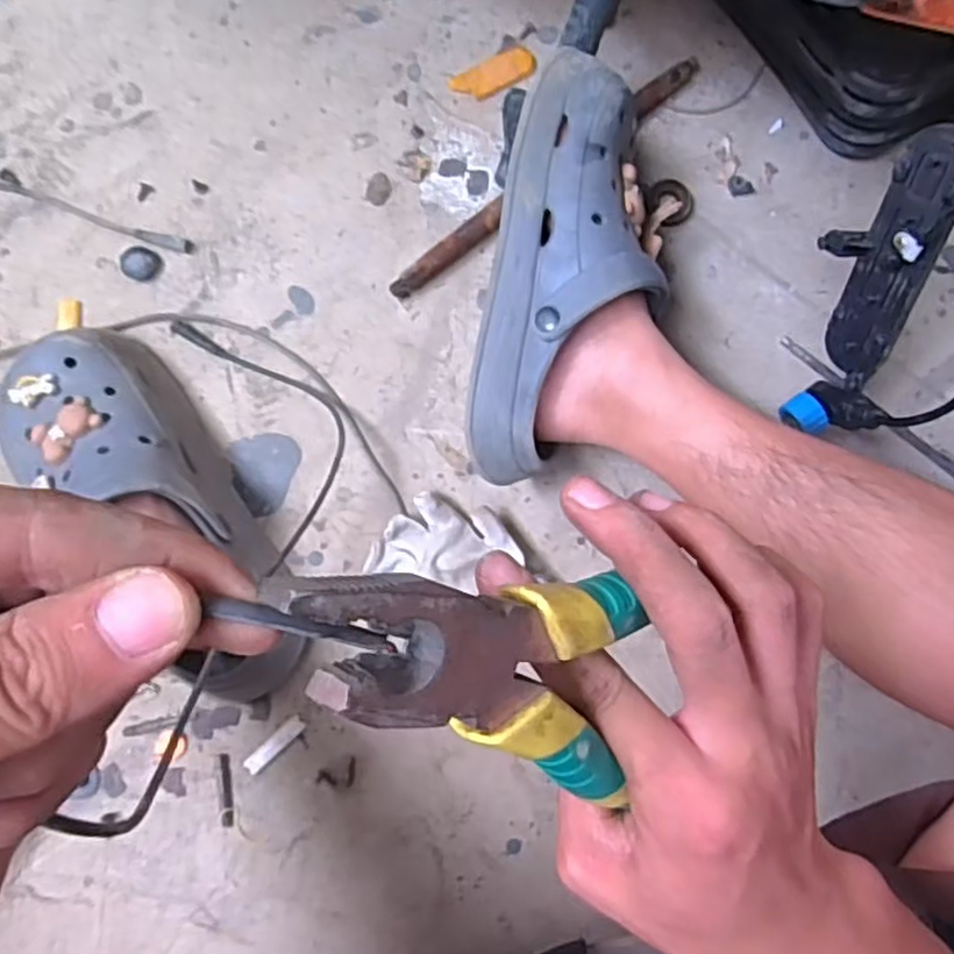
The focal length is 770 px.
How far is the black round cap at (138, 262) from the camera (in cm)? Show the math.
Opposite edges: (118, 264), (163, 264)
True span ≈ 3.3 cm
Span in pixels = 163 - 118 = 45 px
Depth = focal length * true span / span in pixels = 770 * 3.3 / 45 = 56.5 cm
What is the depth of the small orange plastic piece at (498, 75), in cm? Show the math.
Opposite edges: (458, 93), (534, 54)
True span ≈ 6.6 cm
Span in pixels = sqrt((534 - 458)^2 + (93 - 54)^2) = 85 px
Depth = focal length * true span / span in pixels = 770 * 6.6 / 85 = 59.8 cm
